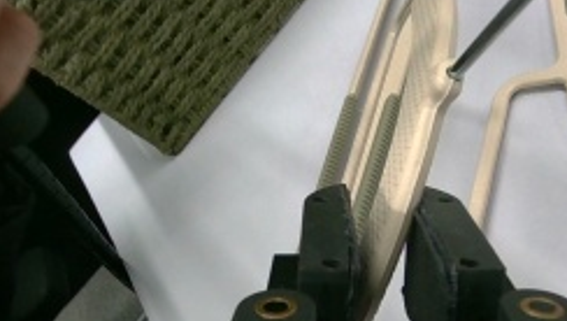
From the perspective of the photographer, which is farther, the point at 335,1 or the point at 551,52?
the point at 335,1

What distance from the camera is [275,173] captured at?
0.851 ft

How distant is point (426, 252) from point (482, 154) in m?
0.107

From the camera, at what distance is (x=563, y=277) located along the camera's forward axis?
5.38 inches

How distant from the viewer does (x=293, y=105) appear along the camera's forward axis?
28.2 centimetres

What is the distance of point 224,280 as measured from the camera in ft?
0.788

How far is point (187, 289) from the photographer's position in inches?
10.04

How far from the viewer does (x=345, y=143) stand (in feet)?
0.764

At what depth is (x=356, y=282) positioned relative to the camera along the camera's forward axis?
8.5cm

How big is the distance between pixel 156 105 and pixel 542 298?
0.941 feet

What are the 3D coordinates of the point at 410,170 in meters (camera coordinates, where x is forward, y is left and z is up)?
(0.089, -0.023, -0.002)

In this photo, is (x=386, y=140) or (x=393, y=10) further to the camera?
(x=393, y=10)

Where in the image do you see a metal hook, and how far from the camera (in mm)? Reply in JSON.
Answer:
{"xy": [503, 19], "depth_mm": 200}

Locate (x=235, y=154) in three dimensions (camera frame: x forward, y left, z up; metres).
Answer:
(0.294, 0.026, 0.003)

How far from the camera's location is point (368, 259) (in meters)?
0.091

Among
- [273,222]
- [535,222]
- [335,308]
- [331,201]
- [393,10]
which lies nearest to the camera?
[335,308]

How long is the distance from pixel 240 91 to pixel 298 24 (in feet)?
0.186

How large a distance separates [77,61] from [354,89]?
159mm
